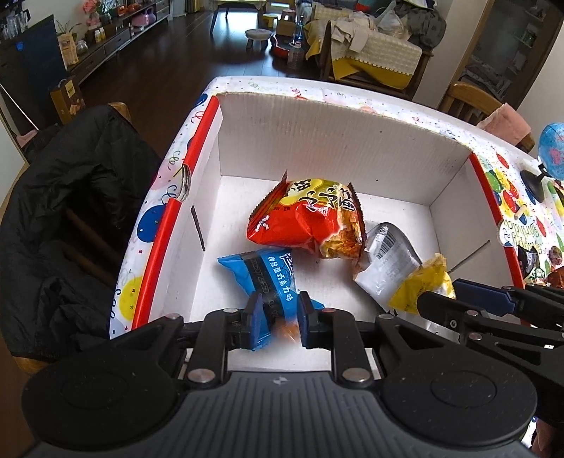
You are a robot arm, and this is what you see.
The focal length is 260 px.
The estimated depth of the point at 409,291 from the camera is 176 mm.
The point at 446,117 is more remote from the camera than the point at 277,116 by 245 mm.
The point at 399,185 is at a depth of 287 mm.
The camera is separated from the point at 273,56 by 2068 mm.
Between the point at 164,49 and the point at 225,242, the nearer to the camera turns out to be the point at 225,242.
